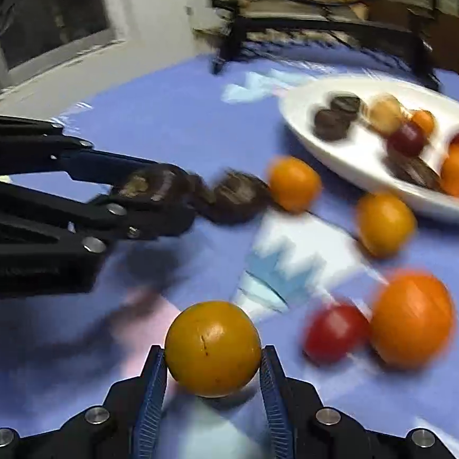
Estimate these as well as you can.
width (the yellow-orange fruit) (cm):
3.5
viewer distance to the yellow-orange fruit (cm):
10.7
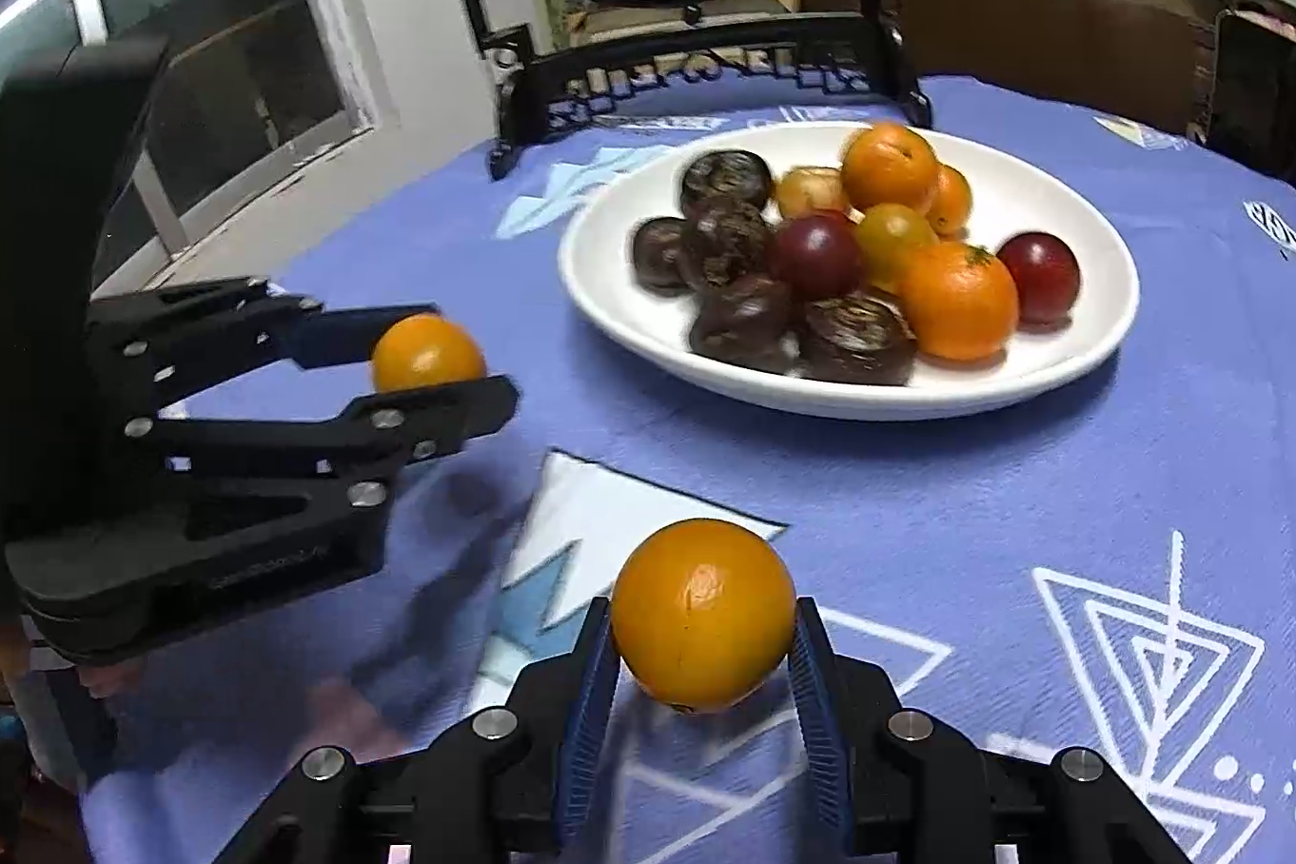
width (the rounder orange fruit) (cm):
3.6
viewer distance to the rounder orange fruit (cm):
10.2
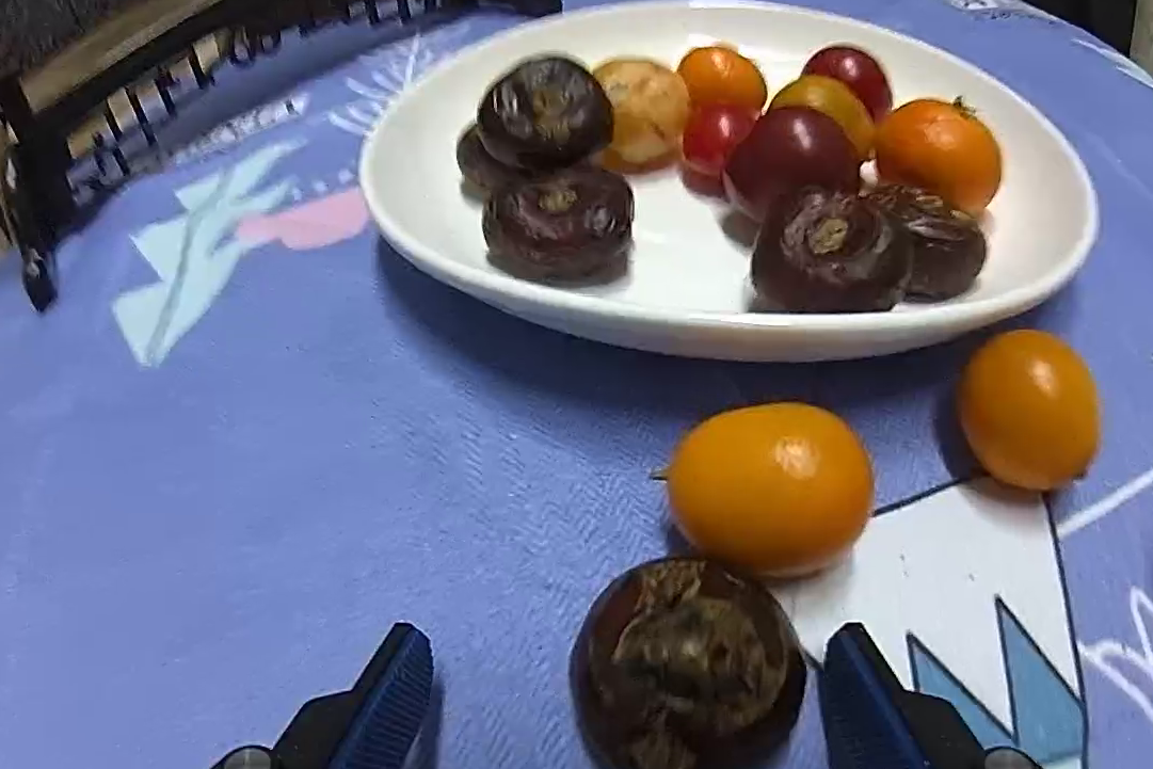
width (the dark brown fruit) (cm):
4.0
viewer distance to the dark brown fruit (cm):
10.2
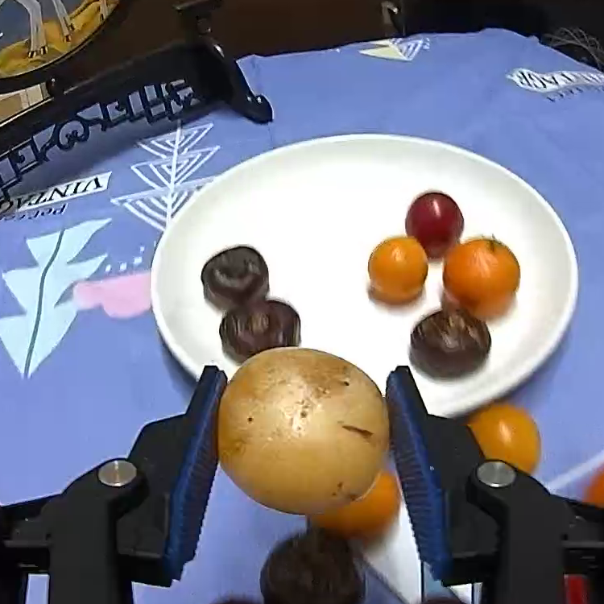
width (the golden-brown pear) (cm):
4.0
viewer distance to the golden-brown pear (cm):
9.9
